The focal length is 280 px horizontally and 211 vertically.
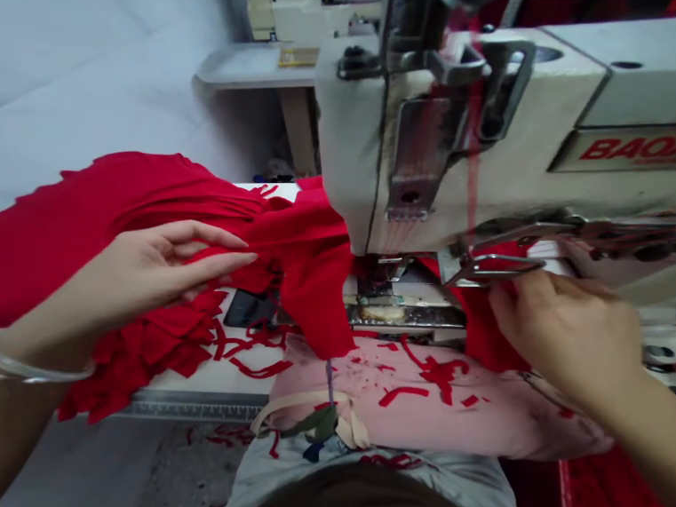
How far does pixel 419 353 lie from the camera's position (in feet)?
0.983

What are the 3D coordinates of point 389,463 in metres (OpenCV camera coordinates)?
(0.076, 0.411, 0.367)

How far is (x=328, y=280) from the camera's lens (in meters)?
0.254

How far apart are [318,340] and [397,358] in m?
0.113

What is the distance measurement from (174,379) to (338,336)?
21.8 cm

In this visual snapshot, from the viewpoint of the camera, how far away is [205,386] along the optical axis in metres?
0.289

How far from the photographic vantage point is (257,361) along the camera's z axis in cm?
30.6

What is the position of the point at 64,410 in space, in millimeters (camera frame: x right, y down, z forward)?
(-305, 233, 277)

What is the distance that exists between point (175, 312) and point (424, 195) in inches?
12.04

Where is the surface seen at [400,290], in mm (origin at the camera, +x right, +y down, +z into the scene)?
(61, 49, 270)

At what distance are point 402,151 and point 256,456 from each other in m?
0.525

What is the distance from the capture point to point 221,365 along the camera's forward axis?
30.7 centimetres

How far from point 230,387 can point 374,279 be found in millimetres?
229

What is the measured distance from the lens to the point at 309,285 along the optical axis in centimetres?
25.3

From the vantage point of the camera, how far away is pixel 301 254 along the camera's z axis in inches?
10.84

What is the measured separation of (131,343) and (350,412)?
0.837 feet

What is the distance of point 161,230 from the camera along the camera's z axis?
19.8cm

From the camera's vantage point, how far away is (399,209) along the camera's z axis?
136mm
